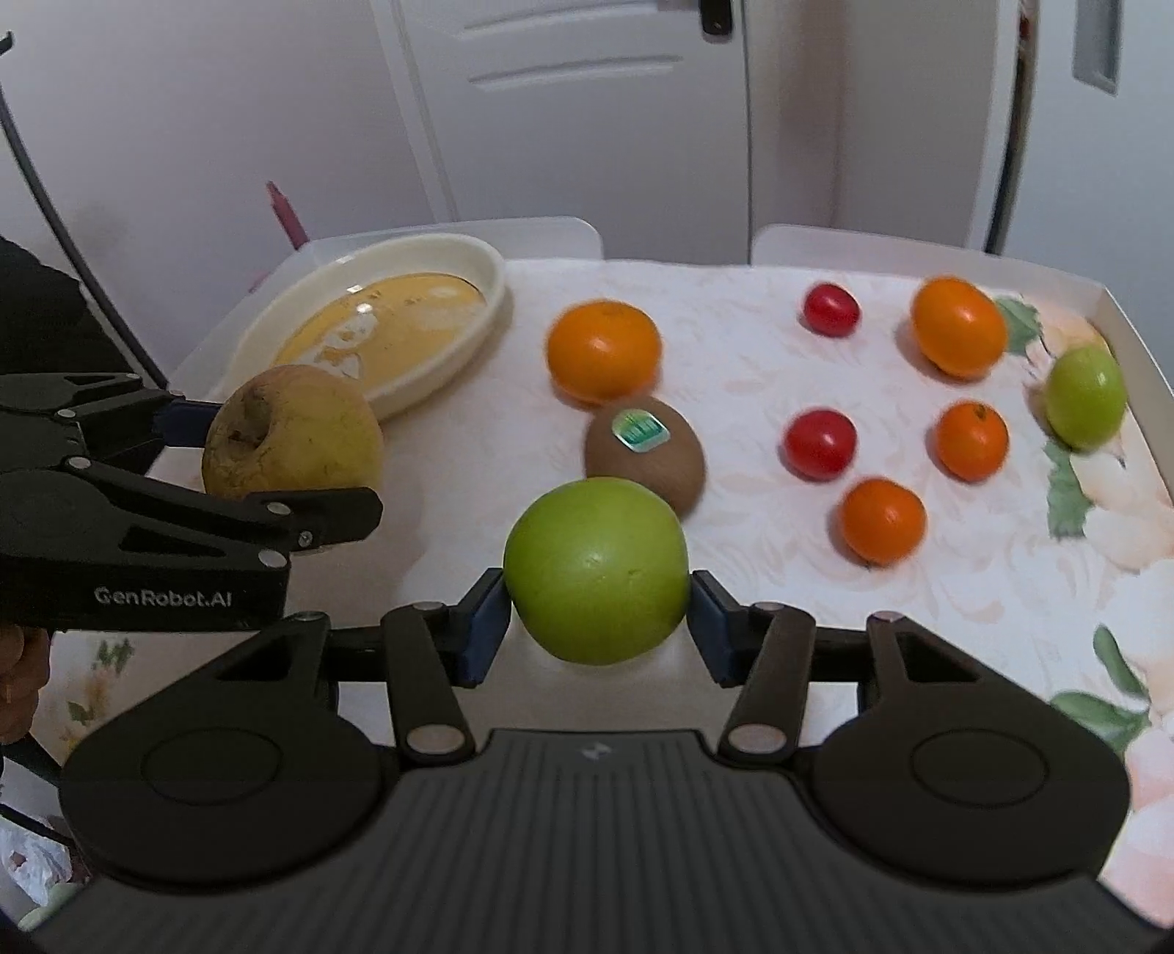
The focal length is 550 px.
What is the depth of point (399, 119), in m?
1.093
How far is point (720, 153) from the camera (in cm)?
103.1
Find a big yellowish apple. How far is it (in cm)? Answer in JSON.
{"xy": [295, 428], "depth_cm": 15.8}
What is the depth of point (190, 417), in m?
0.170
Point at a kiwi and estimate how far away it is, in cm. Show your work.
Position in the image: (637, 439)
Edges: (590, 423), (705, 474)
Size in the image = sqrt((705 - 590)^2 + (474 - 423)^2) = 126 px
Actual size ≈ 5.1 cm
Depth = focal length * actual size / size in the image = 550 * 5.1 / 126 = 22.3 cm
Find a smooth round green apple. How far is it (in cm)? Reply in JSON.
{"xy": [596, 558], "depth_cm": 12.0}
